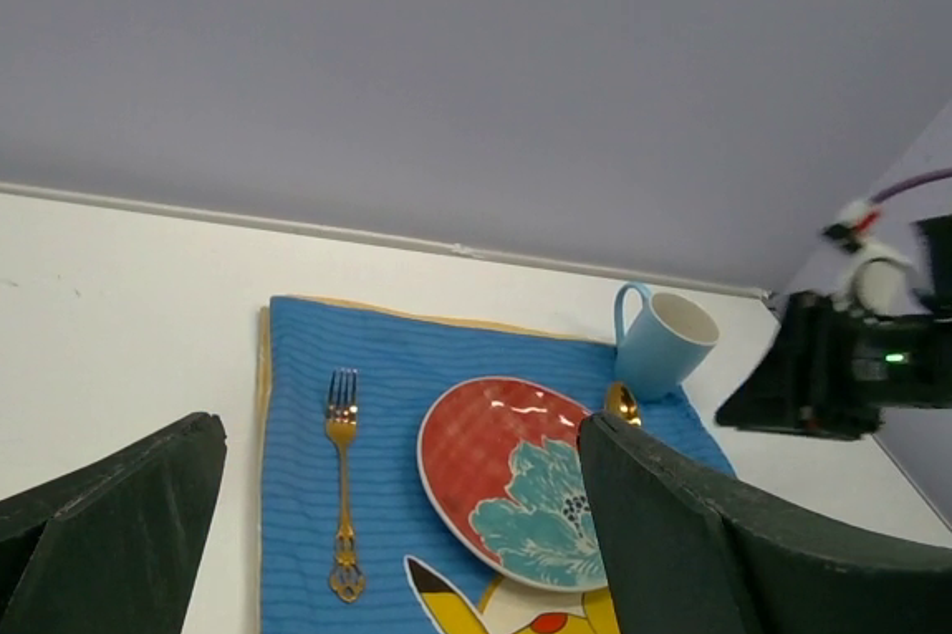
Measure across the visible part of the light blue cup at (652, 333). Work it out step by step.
Real span ≈ 11.2 cm
Endpoints: (614, 378), (684, 298)
Apparent span = √((684 − 614)² + (378 − 298)²) = 106 px
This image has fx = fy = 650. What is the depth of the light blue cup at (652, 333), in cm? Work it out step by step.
Distance from the camera = focal length × real span ÷ apparent span = 650 × 11.2 ÷ 106 = 68.7 cm
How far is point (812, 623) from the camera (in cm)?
6.1
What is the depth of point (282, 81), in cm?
64.6
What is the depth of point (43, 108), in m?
0.621
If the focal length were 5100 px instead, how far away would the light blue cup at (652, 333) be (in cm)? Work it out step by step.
Distance from the camera = focal length × real span ÷ apparent span = 5100 × 11.2 ÷ 106 = 538.9 cm
